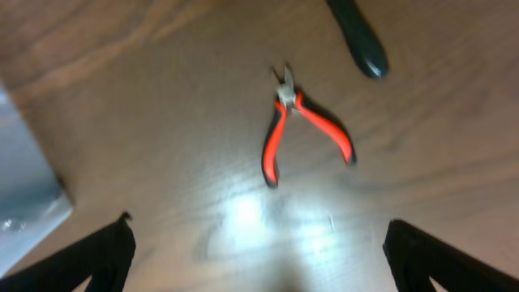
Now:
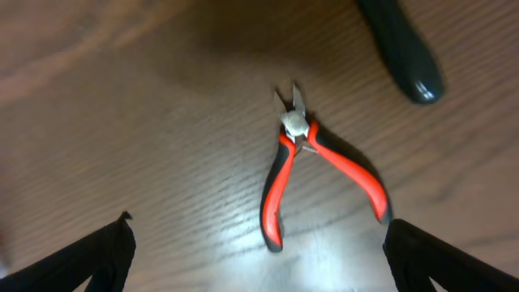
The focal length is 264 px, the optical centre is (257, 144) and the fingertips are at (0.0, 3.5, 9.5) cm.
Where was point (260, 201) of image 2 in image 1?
[261, 152]
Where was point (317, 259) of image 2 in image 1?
[303, 195]
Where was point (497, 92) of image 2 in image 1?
[427, 71]
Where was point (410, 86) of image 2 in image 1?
[366, 66]
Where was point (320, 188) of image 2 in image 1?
[305, 141]
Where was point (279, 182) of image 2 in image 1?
[275, 137]
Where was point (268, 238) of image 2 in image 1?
[267, 179]
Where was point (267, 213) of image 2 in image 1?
[266, 161]
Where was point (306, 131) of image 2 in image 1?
[294, 99]
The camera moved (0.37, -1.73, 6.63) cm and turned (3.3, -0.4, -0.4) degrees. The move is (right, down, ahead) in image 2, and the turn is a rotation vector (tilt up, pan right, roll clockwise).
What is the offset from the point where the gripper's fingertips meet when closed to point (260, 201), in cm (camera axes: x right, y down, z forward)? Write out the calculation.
In image 1: (261, 152)
Lens distortion: small
Corrected for the turn = (261, 152) rotated by (-3.3, 0.4, 0.4) degrees = (263, 167)
Shift in y = 167 - 201 = -34 px
Pixels from centre = 167 - 144 = 23 px
Depth = (focal length * move down - pixels from centre * move ahead) / shift = (264 * (-1.73) - 23 * 6.63) / (-34) = (-456.72 - 152.49) / (-34) = -609.21 / (-34) = 17.9 cm
Right of the camera = (x - centre x) * depth / focal length = (260 - 257) * 17.9 / 264 = 0.2 cm
Down from the camera = (y - centre y) * depth / focal length = (201 - 144) * 17.9 / 264 = 3.9 cm
Offset = (right, down, depth) - fingertips = (0.2, 3.9, 17.9) - (0.0, 3.5, 9.5) = (0.2, 0.4, 8.4) cm
Between the fingers? no
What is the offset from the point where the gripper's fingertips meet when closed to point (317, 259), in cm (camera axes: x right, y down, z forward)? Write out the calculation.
In image 1: (303, 195)
Lens distortion: small
Corrected for the turn = (303, 195) rotated by (-3.3, 0.4, 0.4) degrees = (305, 211)
Shift in y = 211 - 259 = -48 px
Pixels from centre = 211 - 144 = 67 px
Depth = (focal length * move down - pixels from centre * move ahead) / shift = (264 * (-1.73) - 67 * 6.63) / (-48) = (-456.72 - 444.21) / (-48) = -900.93 / (-48) = 18.8 cm
Right of the camera = (x - centre x) * depth / focal length = (317 - 257) * 18.8 / 264 = 4.3 cm
Down from the camera = (y - centre y) * depth / focal length = (259 - 144) * 18.8 / 264 = 8.2 cm
Offset = (right, down, depth) - fingertips = (4.3, 8.2, 18.8) - (0.0, 3.5, 9.5) = (4.3, 4.7, 9.3) cm
Between the fingers? no
